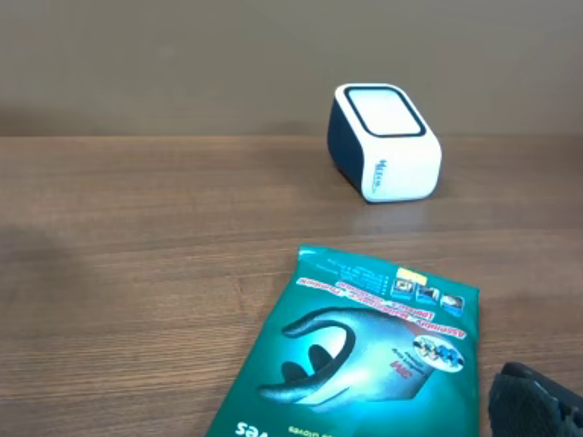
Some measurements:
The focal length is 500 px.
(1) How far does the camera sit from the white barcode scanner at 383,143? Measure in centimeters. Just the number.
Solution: 47.9
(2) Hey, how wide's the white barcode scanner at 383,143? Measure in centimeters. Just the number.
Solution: 11.4
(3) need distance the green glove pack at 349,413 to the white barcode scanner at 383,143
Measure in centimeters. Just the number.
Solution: 29.2
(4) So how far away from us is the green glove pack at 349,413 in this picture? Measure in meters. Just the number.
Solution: 0.259
